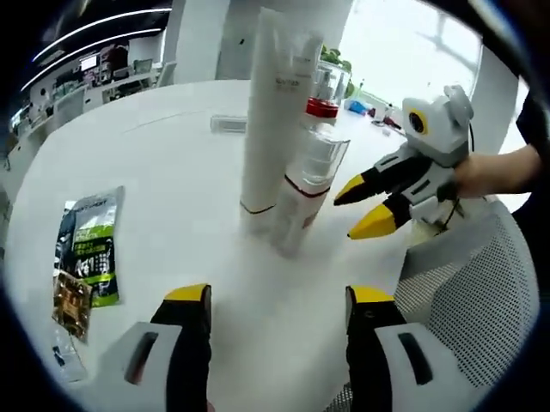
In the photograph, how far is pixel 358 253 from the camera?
20.1cm

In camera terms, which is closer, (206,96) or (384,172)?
(384,172)

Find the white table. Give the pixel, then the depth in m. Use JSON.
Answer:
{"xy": [172, 172], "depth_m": 0.229}

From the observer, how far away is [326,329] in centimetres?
13.1

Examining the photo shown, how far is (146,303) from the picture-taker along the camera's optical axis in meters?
0.11

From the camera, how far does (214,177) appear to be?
240 millimetres

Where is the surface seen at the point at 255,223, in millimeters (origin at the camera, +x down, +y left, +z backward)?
(18, 23, -180)

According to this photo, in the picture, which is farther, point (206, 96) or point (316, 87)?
point (206, 96)

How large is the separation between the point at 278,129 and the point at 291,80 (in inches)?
1.39

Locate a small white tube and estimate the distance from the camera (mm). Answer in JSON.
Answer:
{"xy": [228, 124], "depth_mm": 338}

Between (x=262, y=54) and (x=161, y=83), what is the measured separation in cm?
187.7

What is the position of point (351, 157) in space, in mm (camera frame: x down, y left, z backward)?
(-115, -170, -398)

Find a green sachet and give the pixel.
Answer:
(90, 245)

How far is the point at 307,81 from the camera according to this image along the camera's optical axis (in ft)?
0.34

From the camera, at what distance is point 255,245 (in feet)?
0.59

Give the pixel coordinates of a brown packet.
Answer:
(73,300)

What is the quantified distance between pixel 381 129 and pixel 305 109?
98.9 cm

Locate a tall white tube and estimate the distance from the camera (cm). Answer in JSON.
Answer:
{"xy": [270, 120], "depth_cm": 10.7}

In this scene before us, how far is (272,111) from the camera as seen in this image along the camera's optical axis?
0.10m

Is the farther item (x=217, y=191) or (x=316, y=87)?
(x=217, y=191)

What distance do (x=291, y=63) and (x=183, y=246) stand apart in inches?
7.01

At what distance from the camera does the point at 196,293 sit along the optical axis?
89 millimetres
